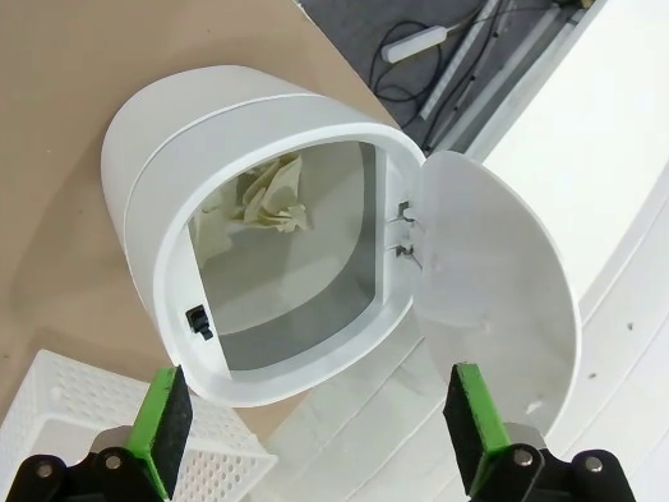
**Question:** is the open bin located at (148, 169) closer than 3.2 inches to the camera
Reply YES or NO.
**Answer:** NO

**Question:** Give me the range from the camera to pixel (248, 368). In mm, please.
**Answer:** 221 millimeters

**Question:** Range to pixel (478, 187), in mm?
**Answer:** 151 millimeters

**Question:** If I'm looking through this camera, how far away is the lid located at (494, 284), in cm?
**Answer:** 15.7 centimeters

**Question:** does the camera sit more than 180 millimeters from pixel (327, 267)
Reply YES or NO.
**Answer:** YES

